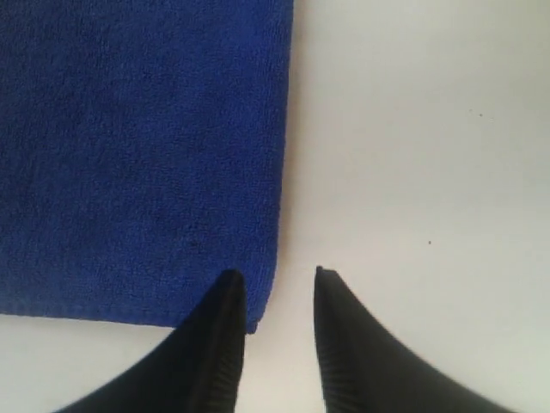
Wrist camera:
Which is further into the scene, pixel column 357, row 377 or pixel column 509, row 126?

Pixel column 509, row 126.

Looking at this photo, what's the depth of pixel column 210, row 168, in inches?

7.0 inches.

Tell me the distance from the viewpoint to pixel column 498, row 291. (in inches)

7.4 inches.

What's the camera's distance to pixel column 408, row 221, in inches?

7.5 inches.

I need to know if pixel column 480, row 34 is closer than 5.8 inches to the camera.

No.

